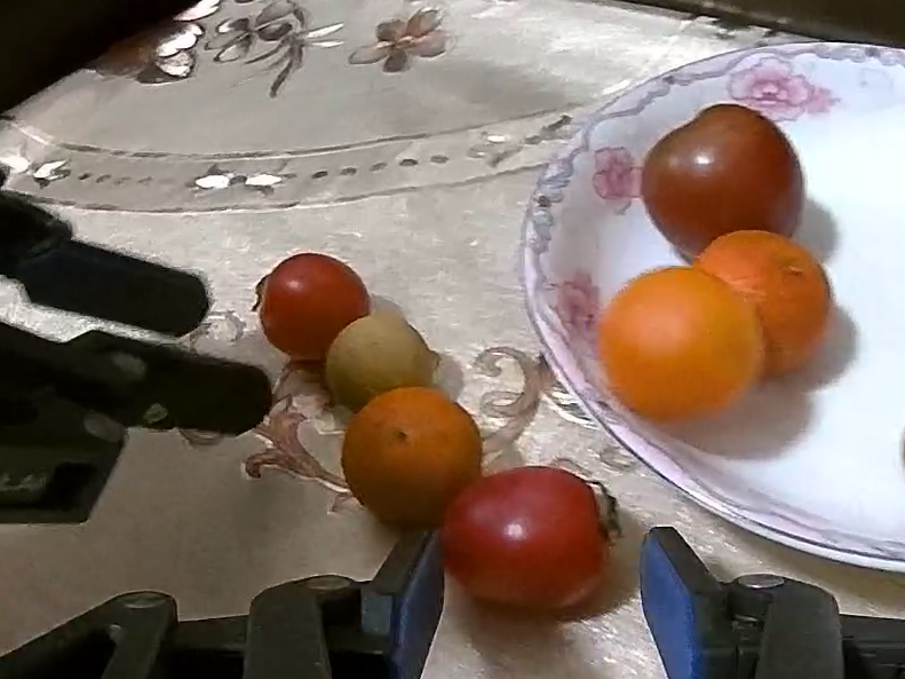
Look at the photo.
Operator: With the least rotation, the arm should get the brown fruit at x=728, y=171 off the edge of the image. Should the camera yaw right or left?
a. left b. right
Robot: a
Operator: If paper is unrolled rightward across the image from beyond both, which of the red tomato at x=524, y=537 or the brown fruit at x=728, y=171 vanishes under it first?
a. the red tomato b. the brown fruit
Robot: a
